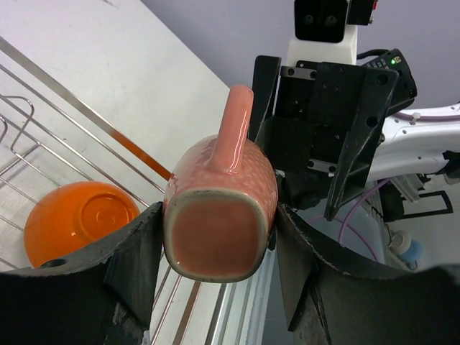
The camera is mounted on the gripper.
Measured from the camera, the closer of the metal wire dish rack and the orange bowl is the orange bowl.
